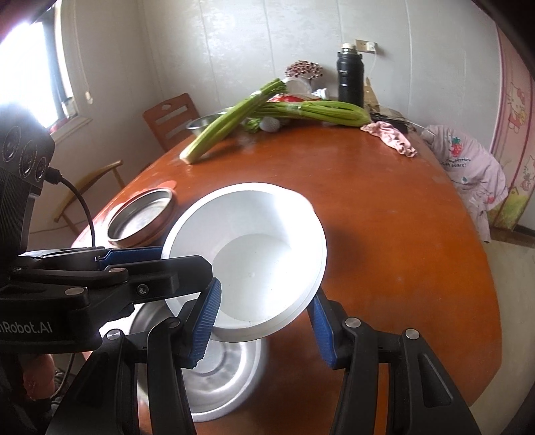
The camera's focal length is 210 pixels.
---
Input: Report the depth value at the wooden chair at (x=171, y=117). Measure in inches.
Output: 44.3
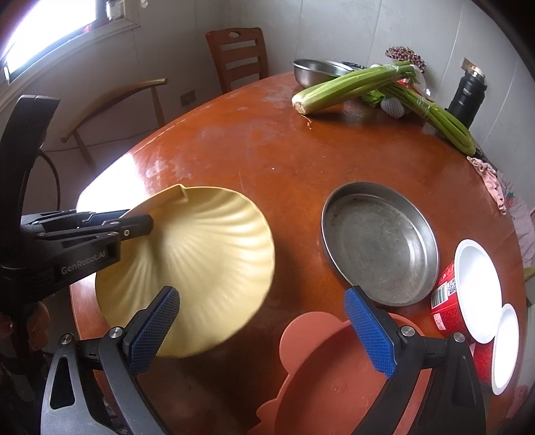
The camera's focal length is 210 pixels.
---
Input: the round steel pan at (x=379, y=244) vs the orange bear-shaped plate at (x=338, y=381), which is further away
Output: round steel pan
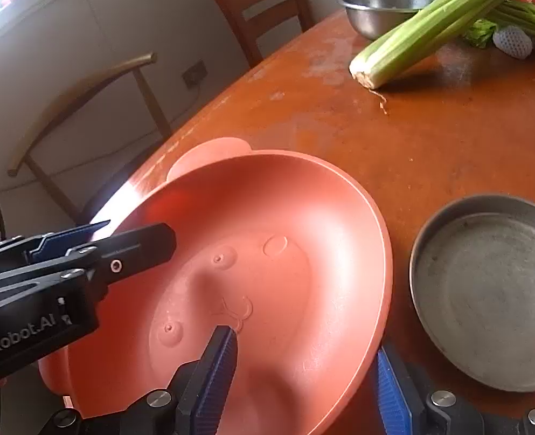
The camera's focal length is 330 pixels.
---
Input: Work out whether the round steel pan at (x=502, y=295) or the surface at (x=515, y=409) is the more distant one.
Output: round steel pan at (x=502, y=295)
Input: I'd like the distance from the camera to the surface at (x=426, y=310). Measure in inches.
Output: 6.9
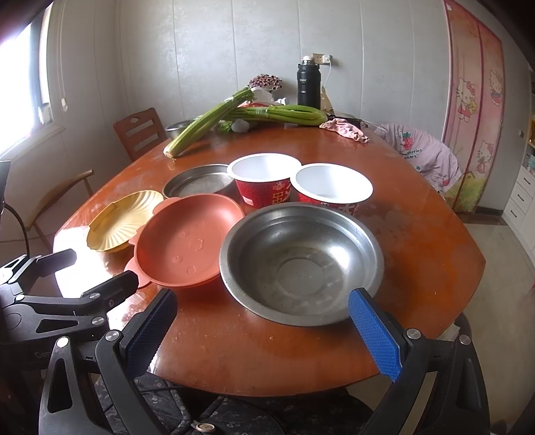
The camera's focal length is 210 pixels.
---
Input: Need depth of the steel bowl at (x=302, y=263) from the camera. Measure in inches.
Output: 8.6
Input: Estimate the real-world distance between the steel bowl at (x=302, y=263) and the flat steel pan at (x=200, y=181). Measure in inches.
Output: 10.6
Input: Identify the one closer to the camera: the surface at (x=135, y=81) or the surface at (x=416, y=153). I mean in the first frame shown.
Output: surface at (x=416, y=153)
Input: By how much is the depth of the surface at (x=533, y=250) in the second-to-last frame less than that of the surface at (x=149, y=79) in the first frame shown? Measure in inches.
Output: 33.1
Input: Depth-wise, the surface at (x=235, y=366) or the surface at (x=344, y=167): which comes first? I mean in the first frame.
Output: surface at (x=235, y=366)
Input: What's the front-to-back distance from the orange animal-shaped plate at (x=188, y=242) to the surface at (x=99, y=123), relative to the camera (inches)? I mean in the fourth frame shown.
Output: 26.9
